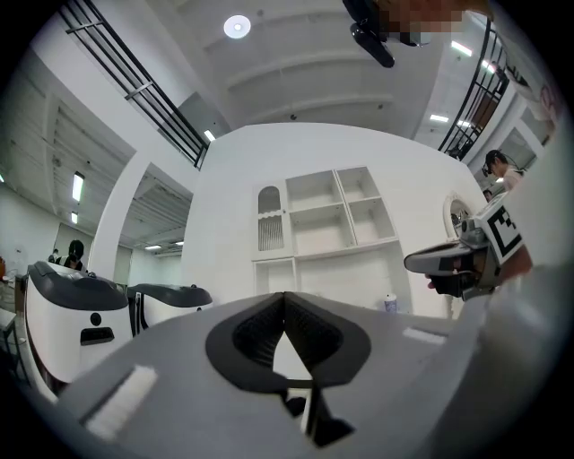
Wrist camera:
Does the camera see the spot at <358, 229> from a shorter distance than the spot at <339, 135>? Yes.
What's the depth of the spot at <349, 254> in this frame? Tell me briefly. That's 96cm.
How long would a straight line from the spot at <283, 265> to the spot at <349, 254> be? Tell me briefly. My estimate is 53cm.
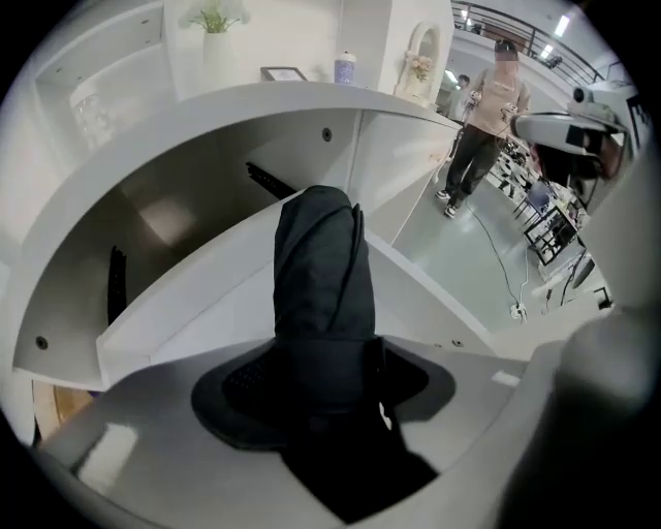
Does the camera see the spot at <345, 271> from a shorter distance than the spot at <364, 182>? Yes.
What's the depth of the spot at <202, 289> in this frame? Tell me briefly. That's 16cm.
How long would a straight line from the spot at <202, 289> to the spot at <345, 271> be? Tell me briefly. My estimate is 18cm.
